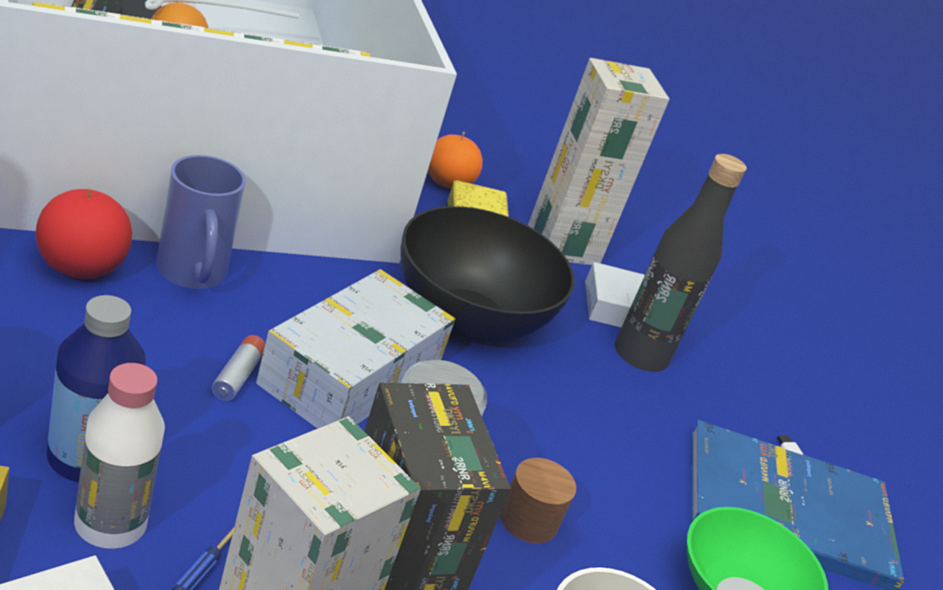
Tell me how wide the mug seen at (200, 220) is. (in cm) 6.5
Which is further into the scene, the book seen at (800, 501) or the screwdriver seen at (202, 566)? book
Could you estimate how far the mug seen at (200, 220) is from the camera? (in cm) 106.2
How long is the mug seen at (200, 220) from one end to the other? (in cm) 12.2
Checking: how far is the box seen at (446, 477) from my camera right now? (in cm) 74.9
